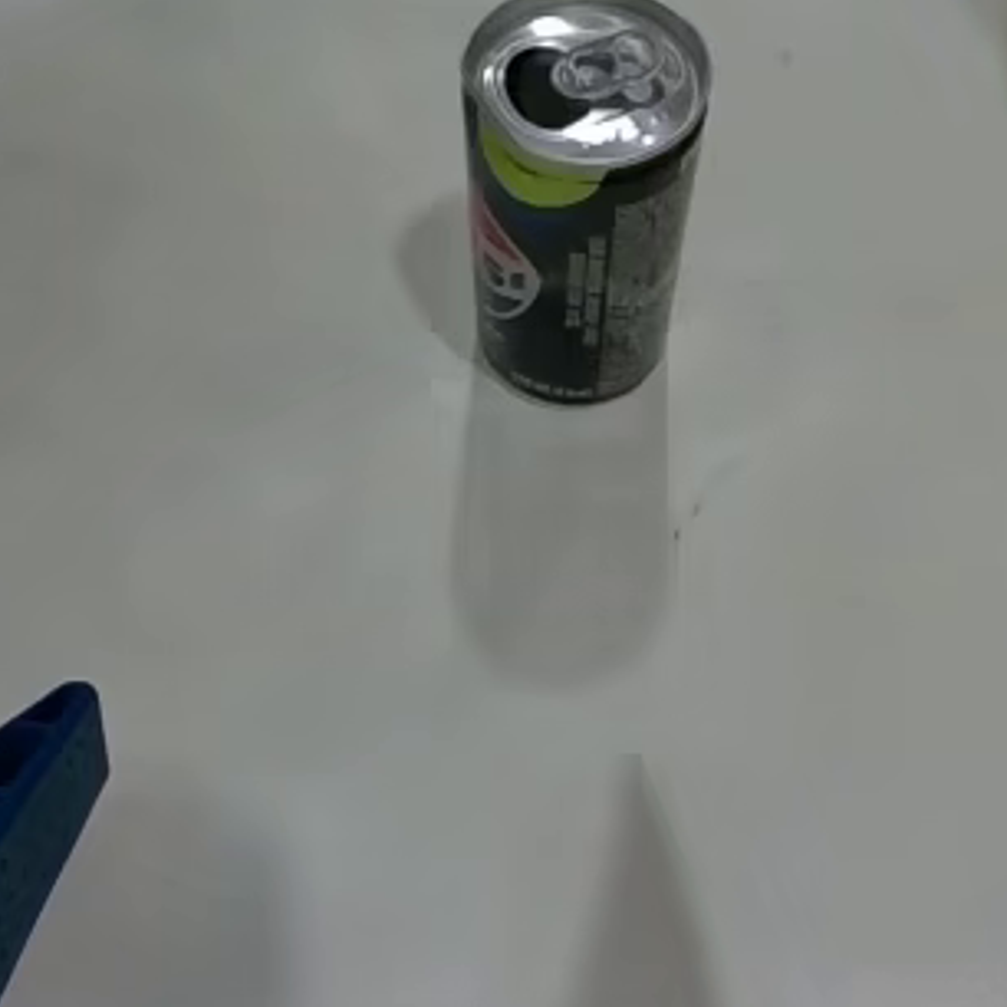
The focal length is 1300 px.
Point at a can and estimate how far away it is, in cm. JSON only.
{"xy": [580, 195], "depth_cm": 26.3}
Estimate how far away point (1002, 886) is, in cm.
28.1
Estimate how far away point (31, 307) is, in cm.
34.5
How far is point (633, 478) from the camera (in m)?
0.329
